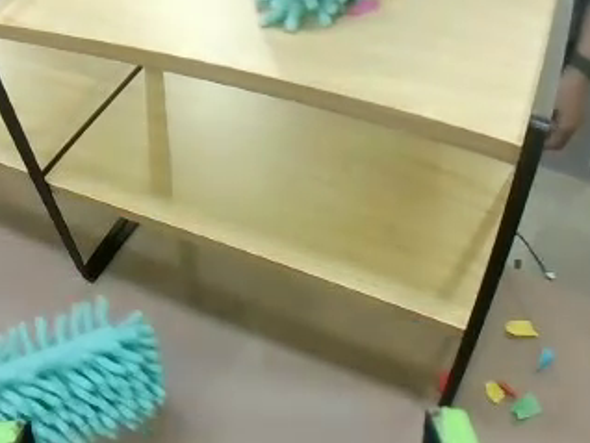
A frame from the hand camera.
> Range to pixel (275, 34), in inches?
~15.8 in
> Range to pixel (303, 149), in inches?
~23.3 in
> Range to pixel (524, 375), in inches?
~24.0 in
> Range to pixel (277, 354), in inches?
~25.2 in
